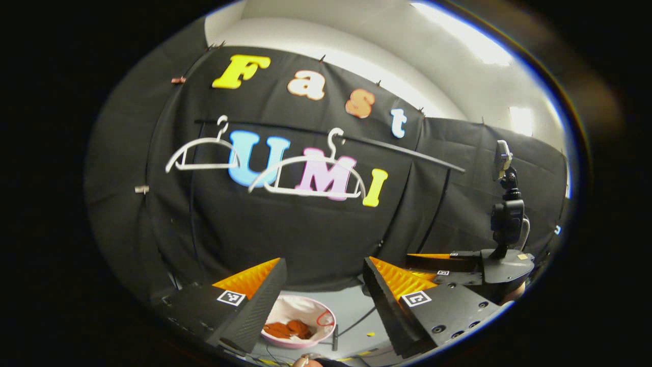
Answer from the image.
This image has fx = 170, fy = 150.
<question>Which is closer to the camera if you compare the dark rail located at (357, 139) and pixel (228, 116)?</question>
<answer>dark rail located at (357, 139)</answer>
<question>Which is closer to the camera if you compare pixel (456, 226) and pixel (294, 287)?</question>
<answer>pixel (456, 226)</answer>
<question>Which is closer to the camera if you compare pixel (369, 242) and pixel (290, 74)?</question>
<answer>pixel (290, 74)</answer>
<question>What's the depth of pixel (328, 227) in this frame? In cm, please. Leave out the unit.</question>
<answer>99.9</answer>
<question>Need depth of pixel (319, 198) from the camera. In cm, please. Leave out the unit.</question>
<answer>94.2</answer>
<question>Straight-line distance, the dark rail located at (357, 139) to pixel (228, 116)? In cm, please. Leave out the unit.</question>
<answer>73.5</answer>
<question>Say how far pixel (290, 74) is from pixel (294, 287). In cm, please. Leave out the unit.</question>
<answer>175.1</answer>
<question>I need the actual distance from pixel (456, 226) to pixel (369, 242), not the on-screen one. In cm, please. Leave out the unit.</question>
<answer>64.6</answer>
